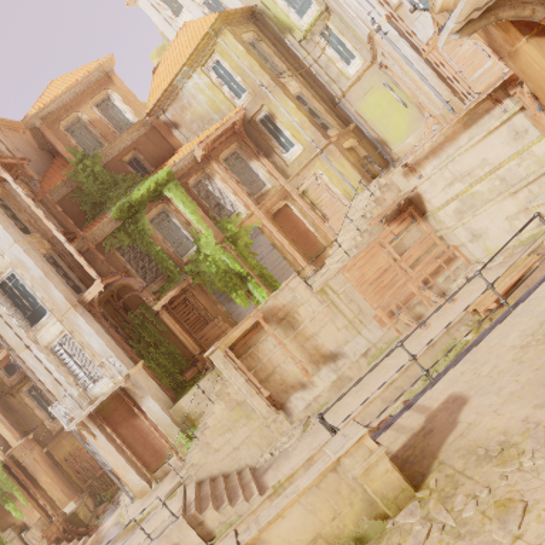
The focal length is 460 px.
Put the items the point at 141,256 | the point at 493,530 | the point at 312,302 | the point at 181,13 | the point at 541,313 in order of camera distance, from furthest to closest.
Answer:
the point at 181,13
the point at 141,256
the point at 312,302
the point at 541,313
the point at 493,530

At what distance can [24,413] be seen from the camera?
77.5ft

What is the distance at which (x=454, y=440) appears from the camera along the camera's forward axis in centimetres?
704

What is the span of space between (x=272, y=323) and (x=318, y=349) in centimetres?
210

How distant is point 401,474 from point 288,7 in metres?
25.6

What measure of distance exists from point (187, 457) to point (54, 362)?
731 centimetres

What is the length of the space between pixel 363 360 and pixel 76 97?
21.2 m

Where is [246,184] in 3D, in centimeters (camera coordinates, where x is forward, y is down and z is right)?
(2514, -473, -153)

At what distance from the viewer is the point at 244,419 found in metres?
17.7

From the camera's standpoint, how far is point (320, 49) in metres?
25.7

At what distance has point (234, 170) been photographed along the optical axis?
25104mm

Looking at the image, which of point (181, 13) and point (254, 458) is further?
point (181, 13)

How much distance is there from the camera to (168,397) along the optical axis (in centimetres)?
2012

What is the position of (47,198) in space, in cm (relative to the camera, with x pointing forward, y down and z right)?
(2110, -360, -1098)

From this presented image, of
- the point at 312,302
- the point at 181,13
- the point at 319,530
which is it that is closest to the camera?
the point at 319,530

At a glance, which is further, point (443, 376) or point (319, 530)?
point (443, 376)

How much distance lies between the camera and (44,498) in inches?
858

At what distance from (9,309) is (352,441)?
18040 millimetres

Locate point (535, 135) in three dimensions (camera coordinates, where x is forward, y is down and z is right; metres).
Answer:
(16.72, -4.42, 8.48)

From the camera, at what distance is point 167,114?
85.3 ft

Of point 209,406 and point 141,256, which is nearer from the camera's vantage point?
point 209,406

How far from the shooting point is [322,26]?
2540 centimetres

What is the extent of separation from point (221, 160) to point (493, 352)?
19.0 meters
